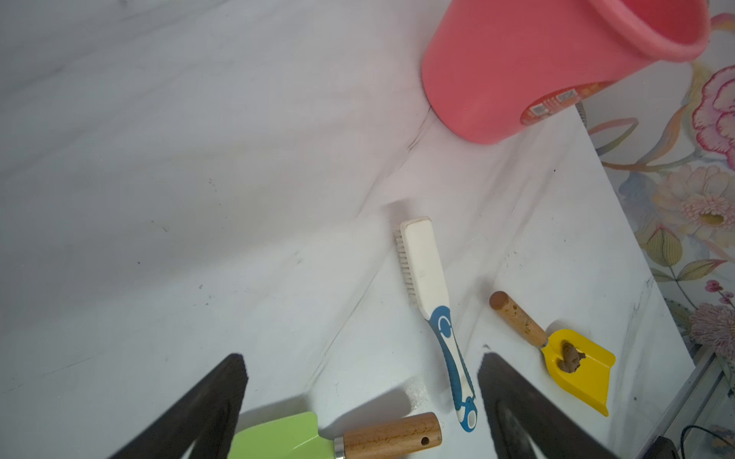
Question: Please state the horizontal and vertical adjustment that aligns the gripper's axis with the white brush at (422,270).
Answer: right 0.06 metres and down 0.06 metres

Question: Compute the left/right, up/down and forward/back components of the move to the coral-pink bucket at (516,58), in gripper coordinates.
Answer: right 0.13 metres, up 0.11 metres and forward 0.19 metres

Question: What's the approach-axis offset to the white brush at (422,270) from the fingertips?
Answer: about 0.14 metres

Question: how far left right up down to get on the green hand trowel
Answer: left 0.06 metres and down 0.14 metres

